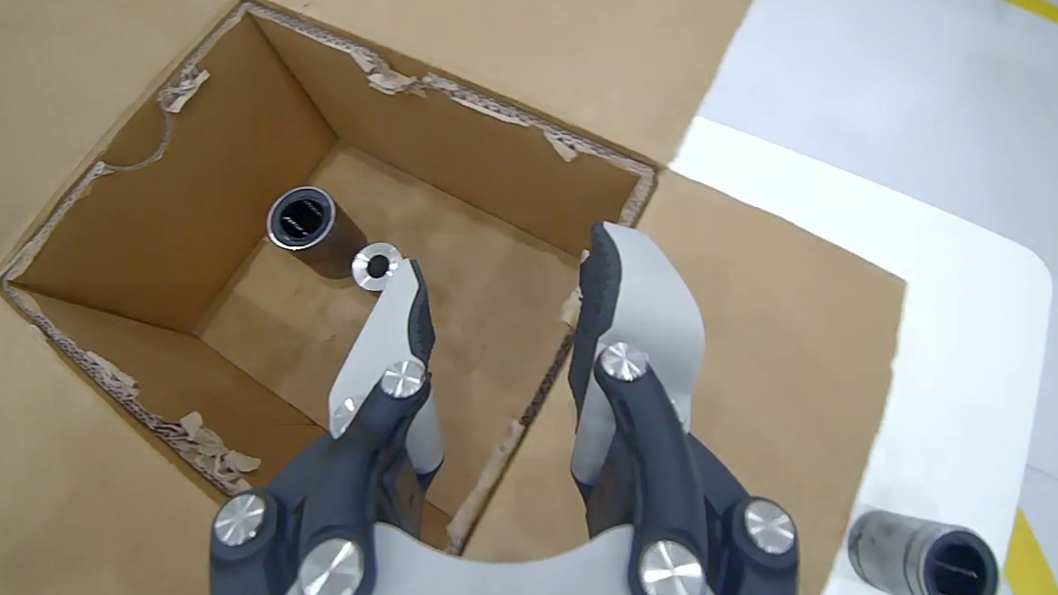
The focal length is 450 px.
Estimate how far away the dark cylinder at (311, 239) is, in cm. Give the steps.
Physical span ≈ 4.7 cm
Opposite edges: (298, 259), (335, 204)
Span in pixels = √((335 − 298)² + (259 − 204)²) = 66 px
Depth = focal length × physical span ÷ span in pixels = 450 × 4.7 ÷ 66 = 32.0 cm
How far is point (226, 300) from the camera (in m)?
0.379
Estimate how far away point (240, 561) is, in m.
0.062
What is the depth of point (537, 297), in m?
0.360
